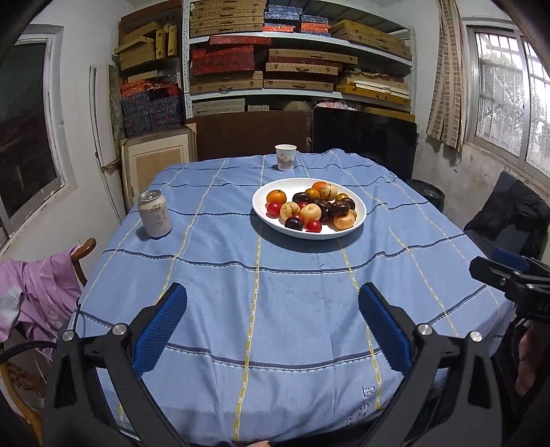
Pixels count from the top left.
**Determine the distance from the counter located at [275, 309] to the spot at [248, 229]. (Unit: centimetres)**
20.2 cm

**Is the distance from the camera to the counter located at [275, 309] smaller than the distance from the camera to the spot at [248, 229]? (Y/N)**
Y

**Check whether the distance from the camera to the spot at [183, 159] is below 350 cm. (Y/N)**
Y

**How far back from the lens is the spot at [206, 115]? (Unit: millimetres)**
1350 mm

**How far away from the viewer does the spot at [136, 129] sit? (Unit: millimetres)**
1353 mm

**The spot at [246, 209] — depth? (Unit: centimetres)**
50.0 cm

